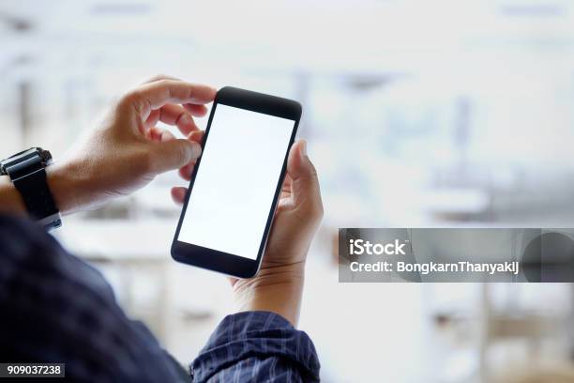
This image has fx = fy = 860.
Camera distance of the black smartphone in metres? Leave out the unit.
0.661
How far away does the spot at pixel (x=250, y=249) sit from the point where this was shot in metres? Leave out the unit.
0.643
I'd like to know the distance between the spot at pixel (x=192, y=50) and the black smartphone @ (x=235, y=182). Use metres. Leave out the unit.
0.222
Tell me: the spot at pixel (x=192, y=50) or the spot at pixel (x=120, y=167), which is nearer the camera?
spot at pixel (x=120, y=167)
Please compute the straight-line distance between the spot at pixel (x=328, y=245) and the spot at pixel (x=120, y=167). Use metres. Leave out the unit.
0.249
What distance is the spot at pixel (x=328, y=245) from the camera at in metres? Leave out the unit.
0.794
